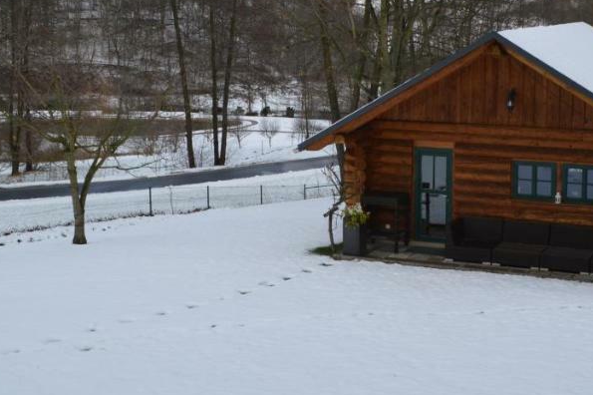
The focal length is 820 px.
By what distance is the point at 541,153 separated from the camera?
16.0 metres

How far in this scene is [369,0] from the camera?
2564 cm

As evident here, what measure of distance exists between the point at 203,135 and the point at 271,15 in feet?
51.6

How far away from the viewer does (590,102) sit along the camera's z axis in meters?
14.8

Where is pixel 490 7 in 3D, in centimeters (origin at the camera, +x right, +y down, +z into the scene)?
(619, -603, 2546)

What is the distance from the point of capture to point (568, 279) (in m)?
15.5

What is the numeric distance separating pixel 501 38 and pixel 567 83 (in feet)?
4.85

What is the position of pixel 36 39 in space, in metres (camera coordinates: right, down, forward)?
(-11.74, -7.18, 37.30)

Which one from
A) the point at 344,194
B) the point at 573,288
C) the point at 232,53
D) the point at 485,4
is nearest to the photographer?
the point at 573,288

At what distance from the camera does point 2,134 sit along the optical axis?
4323 cm

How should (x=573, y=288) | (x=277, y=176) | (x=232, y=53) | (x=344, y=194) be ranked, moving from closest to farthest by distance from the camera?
(x=573, y=288), (x=344, y=194), (x=277, y=176), (x=232, y=53)

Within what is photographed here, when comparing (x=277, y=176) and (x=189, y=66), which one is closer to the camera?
(x=277, y=176)

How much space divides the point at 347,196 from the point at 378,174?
0.83 m

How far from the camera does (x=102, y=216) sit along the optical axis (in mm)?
25152

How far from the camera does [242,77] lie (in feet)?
201

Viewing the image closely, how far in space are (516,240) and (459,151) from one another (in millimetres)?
2123

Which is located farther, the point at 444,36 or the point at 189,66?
the point at 189,66

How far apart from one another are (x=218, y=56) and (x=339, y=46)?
16.2m

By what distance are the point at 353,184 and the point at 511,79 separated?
13.2 feet

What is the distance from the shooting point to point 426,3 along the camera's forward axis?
25121 mm

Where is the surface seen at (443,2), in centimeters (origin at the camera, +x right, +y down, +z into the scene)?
(445, -590, 2430)

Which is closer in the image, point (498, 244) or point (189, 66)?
point (498, 244)

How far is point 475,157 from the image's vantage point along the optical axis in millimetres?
16601
